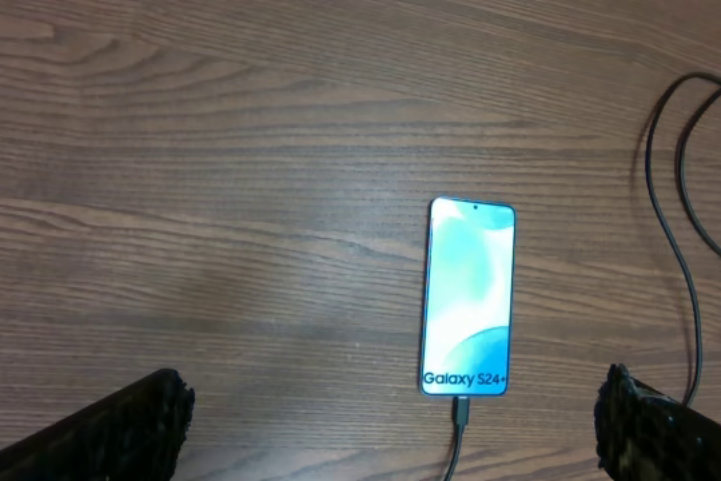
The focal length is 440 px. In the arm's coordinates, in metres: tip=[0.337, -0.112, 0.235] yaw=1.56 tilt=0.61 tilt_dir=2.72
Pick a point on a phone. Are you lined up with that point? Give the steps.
Phone: pixel (465, 362)
Going straight down, the gripper lands at: (310, 314)
Gap right in the picture: about 0.122 m
Gap up in the picture: about -0.039 m
Picture right, in the arm's axes = (cos(yaw), sin(yaw)) = (cos(1.56), sin(1.56)) = (0.011, 1.000)
Picture up, in the arm's axes = (-sin(yaw), cos(yaw)) = (-1.000, 0.011)
Move = gap right * picture right + gap up * picture up = 0.122 * (0.011, 1.000) + (-0.039) * (-1.000, 0.011) = (0.040, 0.122) m
Target = tip + move = (0.337, -0.112) + (0.040, 0.122) = (0.377, 0.010) m
Length of the move = sqrt(0.040^2 + 0.122^2) = 0.128 m
Lined up (within 0.02 m)? 0.128 >= 0.02, so no
